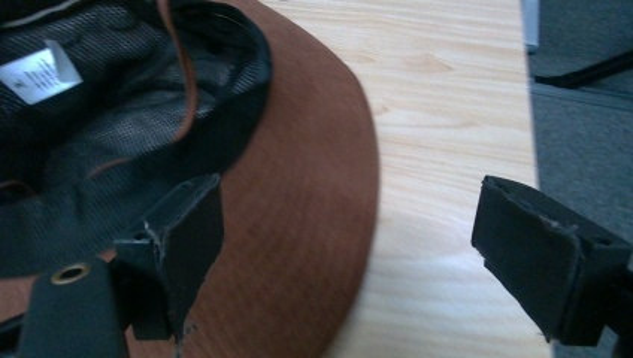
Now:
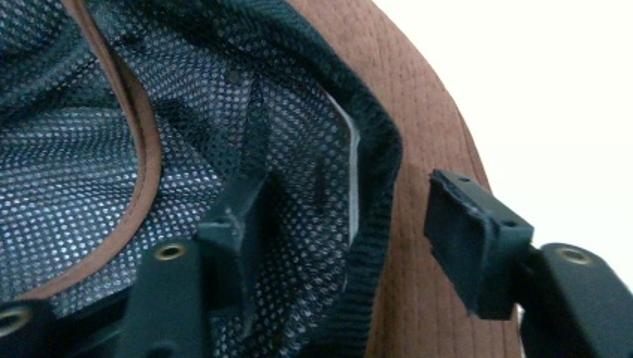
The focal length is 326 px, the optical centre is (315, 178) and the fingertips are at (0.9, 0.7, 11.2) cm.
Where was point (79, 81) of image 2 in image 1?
[162, 73]
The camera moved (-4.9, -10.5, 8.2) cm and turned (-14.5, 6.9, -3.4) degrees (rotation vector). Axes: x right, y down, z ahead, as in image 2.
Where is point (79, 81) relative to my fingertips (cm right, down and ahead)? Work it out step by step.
Same point in image 1: (162, 73)
Lens distortion: small
With the camera's turn undone = (162, 73) rotated by (14.5, -6.9, 3.4) degrees = (96, -54)
Disparity in y = -54 - 81 = -135 px
Pixels from centre = -54 - 178 = -232 px
Depth = (focal length * move down - pixels from centre * move ahead) / disparity = (326 * (-10.5) - (-232) * 8.2) / (-135) = (-3423 - (-1902.4)) / (-135) = -1520.6 / (-135) = 11.3 cm
Right of the camera = (x - centre x) * depth / focal length = (79 - 315) * 11.3 / 326 = -8.2 cm
Down from the camera = (y - centre y) * depth / focal length = (81 - 178) * 11.3 / 326 = -3.4 cm
From the fingertips = (right, down, depth) - fingertips = (-8.2, -3.4, 11.3) - (0.9, 0.7, 11.2) = (-9.1, -4.1, 0.1) cm
Between the fingers? no
